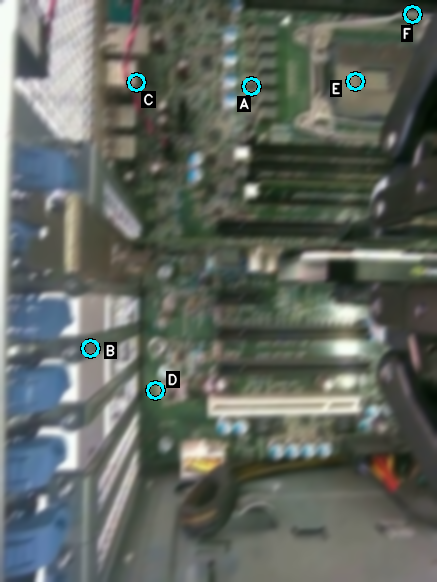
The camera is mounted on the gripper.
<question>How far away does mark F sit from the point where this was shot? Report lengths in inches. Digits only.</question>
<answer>9.1</answer>
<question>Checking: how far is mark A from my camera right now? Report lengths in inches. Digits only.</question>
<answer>9.0</answer>
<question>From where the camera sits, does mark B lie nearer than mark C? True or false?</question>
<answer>True.</answer>
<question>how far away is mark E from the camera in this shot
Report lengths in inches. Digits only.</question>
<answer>9.1</answer>
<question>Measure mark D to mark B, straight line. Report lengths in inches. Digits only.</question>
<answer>4.3</answer>
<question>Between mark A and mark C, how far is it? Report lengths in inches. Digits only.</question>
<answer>2.7</answer>
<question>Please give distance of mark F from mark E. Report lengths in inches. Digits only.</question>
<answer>2.2</answer>
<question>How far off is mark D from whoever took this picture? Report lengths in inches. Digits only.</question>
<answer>8.8</answer>
